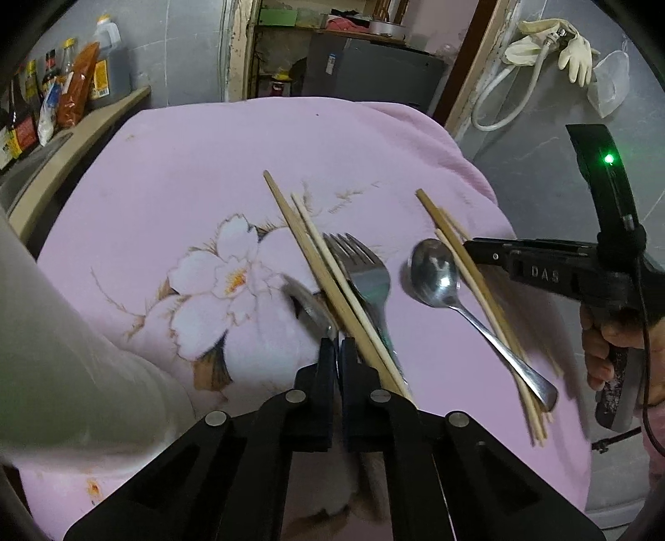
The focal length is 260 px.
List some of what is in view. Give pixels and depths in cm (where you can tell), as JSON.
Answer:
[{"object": "pale sleeve", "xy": [62, 333]}, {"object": "spoon", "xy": [306, 306], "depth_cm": 13.6}, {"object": "cloth", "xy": [208, 167], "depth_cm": 18.6}, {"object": "fork", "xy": [366, 271], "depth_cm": 15.4}]

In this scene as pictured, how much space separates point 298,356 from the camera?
12.1 cm

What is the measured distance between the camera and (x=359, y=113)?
281 millimetres

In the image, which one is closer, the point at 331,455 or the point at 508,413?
the point at 331,455

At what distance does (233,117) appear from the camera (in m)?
0.241

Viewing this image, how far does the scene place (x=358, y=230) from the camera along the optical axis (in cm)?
18.0

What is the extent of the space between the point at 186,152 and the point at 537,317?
13.80 inches

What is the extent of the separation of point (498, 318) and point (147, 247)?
251 mm

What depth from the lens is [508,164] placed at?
644mm

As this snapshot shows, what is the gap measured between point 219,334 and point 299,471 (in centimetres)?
7.6

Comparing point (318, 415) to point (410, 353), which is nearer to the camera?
point (318, 415)

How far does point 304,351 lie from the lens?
0.123 metres

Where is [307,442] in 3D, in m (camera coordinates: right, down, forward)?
(-0.008, 0.048, 0.065)

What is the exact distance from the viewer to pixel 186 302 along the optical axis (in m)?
0.123

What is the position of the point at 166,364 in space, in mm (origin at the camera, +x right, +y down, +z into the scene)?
(-85, 42, 103)

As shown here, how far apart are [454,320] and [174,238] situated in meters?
0.192

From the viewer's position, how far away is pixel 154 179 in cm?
16.8
